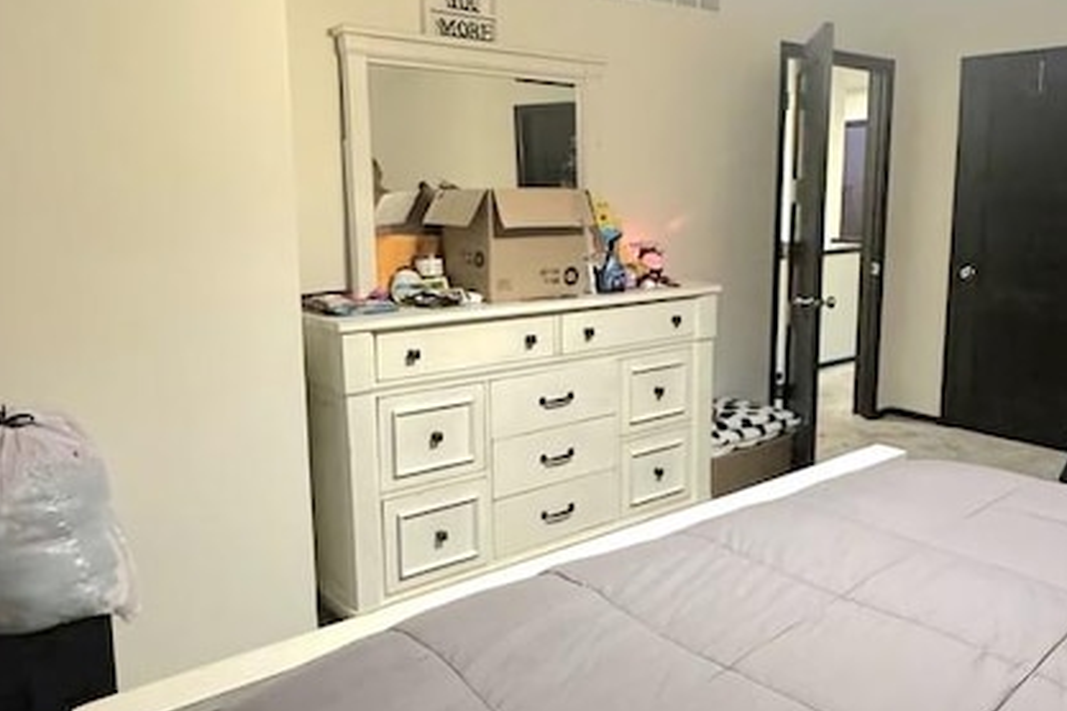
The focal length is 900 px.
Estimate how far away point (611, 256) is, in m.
3.29
